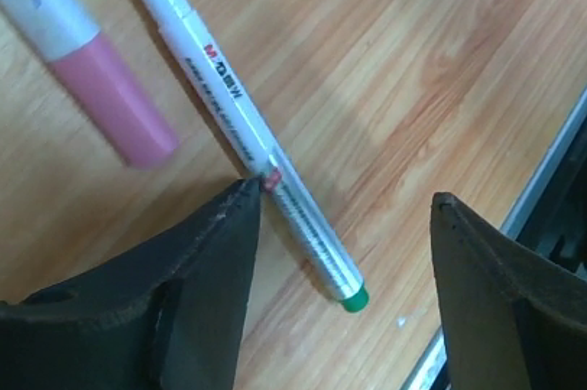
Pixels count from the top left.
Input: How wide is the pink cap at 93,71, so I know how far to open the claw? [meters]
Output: I'd estimate 0.013m.
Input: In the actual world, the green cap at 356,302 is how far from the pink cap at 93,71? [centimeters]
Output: approx 10.1cm
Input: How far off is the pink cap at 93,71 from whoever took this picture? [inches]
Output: Close to 4.6in.
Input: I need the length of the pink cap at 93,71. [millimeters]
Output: About 30mm.
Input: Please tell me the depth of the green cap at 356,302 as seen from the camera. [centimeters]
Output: 17.1cm from the camera.
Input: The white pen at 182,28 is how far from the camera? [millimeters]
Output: Its depth is about 130mm.
